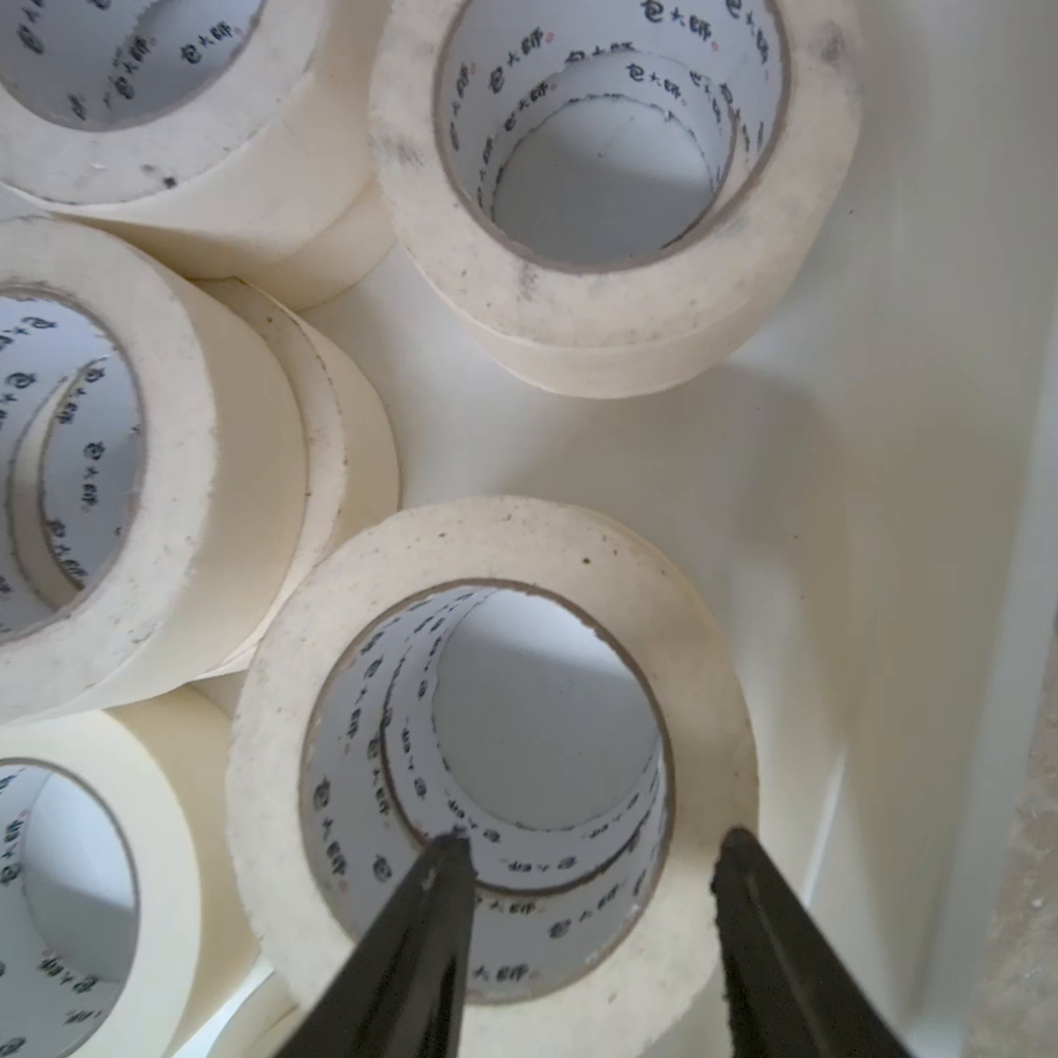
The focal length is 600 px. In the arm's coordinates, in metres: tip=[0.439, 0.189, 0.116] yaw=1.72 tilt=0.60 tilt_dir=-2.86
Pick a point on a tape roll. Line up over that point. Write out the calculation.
Tape roll: pixel (587, 769)
Going straight down, the gripper lands at: (616, 739)
Gap right in the image: about -0.010 m
Gap up in the image: about -0.010 m
Image right, in the arm's axes = (cos(yaw), sin(yaw)) = (cos(1.72), sin(1.72)) = (-0.149, 0.989)
Image up, in the arm's axes = (-sin(yaw), cos(yaw)) = (-0.989, -0.149)
Move = gap right * image right + gap up * image up = -0.010 * (-0.149, 0.989) + (-0.010) * (-0.989, -0.149) = (0.011, -0.008) m
New position = tip + move = (0.439, 0.189) + (0.011, -0.008) = (0.450, 0.181) m
Distance to move = sqrt(0.011^2 + (-0.008)^2) = 0.014 m
Lined up already (within 0.02 m)? 0.014 < 0.02, so yes
